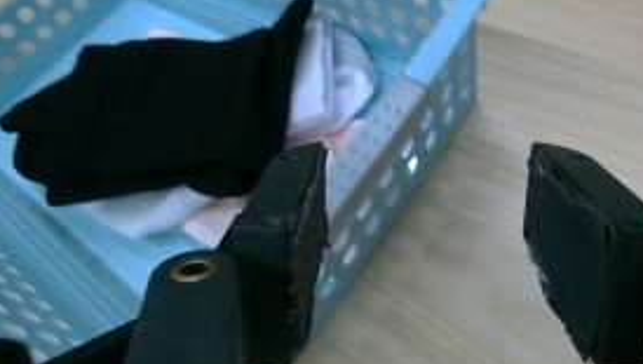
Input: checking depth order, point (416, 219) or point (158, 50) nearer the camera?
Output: point (416, 219)
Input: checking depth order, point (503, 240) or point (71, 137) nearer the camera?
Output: point (503, 240)
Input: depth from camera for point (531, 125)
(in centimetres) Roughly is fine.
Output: 23cm
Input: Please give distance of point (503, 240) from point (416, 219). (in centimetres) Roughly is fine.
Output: 4cm
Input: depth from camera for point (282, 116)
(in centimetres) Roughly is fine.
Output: 23cm
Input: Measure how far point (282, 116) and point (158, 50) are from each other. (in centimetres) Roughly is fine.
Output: 8cm
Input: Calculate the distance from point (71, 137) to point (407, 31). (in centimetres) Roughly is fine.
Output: 16cm
